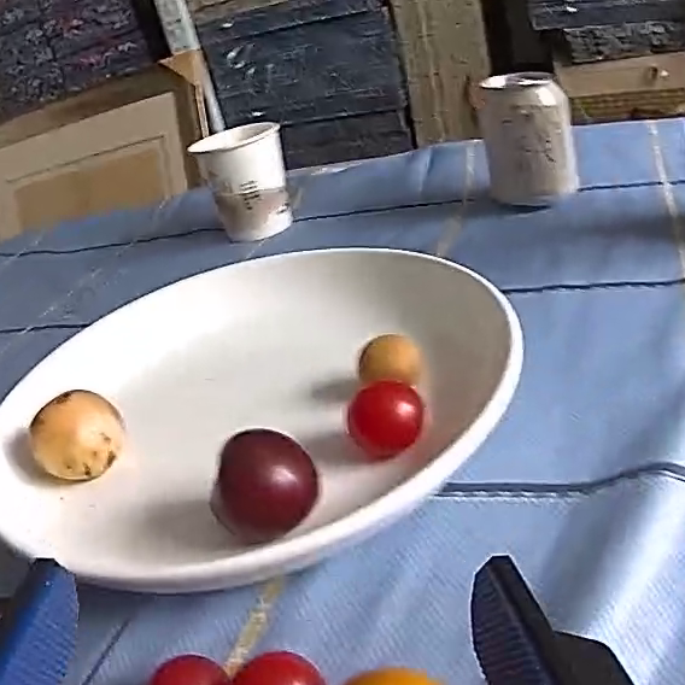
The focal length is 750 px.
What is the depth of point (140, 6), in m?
1.450
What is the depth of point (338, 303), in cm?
41.4
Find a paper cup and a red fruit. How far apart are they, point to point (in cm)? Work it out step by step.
Paper cup: at (243, 159), depth ~ 56.0 cm
Red fruit: at (382, 415), depth ~ 28.7 cm
Difference in the image plane ~ 19.7 cm
Depth difference = 56.0 - 28.7 = 27.3 cm
Straight-line distance = sqrt(difference in the image plane**2 + depth difference**2) = sqrt(19.7**2 + 27.3**2) = 33.7 cm
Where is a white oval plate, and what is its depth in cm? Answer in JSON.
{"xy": [256, 345], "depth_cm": 41.6}
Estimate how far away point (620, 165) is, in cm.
51.4
